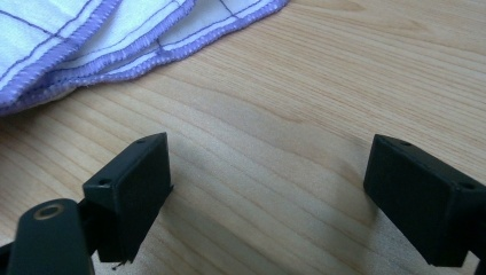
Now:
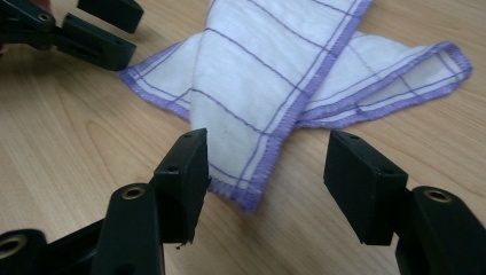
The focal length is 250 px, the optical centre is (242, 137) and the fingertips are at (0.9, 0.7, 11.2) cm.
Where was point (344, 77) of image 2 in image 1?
[136, 11]
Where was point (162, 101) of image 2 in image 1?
out of view
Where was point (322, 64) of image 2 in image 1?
[104, 1]
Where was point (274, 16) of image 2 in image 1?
out of view
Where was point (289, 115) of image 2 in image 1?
[26, 72]
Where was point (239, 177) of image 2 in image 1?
out of view
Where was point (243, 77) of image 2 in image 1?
out of view
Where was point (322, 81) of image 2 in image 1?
[105, 23]
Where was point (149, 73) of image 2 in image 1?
out of view
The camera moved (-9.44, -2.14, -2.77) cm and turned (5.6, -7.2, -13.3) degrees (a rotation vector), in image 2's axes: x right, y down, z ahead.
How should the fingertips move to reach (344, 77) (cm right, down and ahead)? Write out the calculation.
In image 1: (136, 11)
Lens distortion: small
Corrected for the turn = (136, 11) rotated by (-5.6, 7.2, 13.3) degrees = (201, 28)
Shift in x = 201 − 344 = -143 px
Pixels from centre = 201 − 242 = -41 px
Depth = (focal length × move right − pixels from centre × move ahead) / shift = (250 × (-9.44) − (-41) × (-2.77)) / (-143) = (-2360 − 113.57) / (-143) = -2473.57 / (-143) = 17.3 cm
Right of the camera = (x − centre x) × depth / focal length = (344 − 242) × 17.3 / 250 = 7.1 cm
Down from the camera = (y − centre y) × depth / focal length = (77 − 137) × 17.3 / 250 = -4.2 cm
From the fingertips = (right, down, depth) − fingertips = (7.1, -4.2, 17.3) − (0.9, 0.7, 11.2) = (6.2, -4.9, 6.1) cm
Is that point where the fingertips would close? no
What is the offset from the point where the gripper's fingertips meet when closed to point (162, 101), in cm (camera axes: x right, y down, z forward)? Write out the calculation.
In image 1: out of view, so can't triangulate
Depth ≈ 16.6 cm
Right of the camera = (x − centre x) × depth / focal length = (162 − 242) × 16.6 / 250 = -5.3 cm
Down from the camera = (y − centre y) × depth / focal length = (101 − 137) × 16.6 / 250 = -2.4 cm
From the fingertips = (right, down, depth) − fingertips = (-5.3, -2.4, 16.6) − (0.9, 0.7, 11.2) = (-6.2, -3.1, 5.4) cm
Is that point where the fingertips would close? no
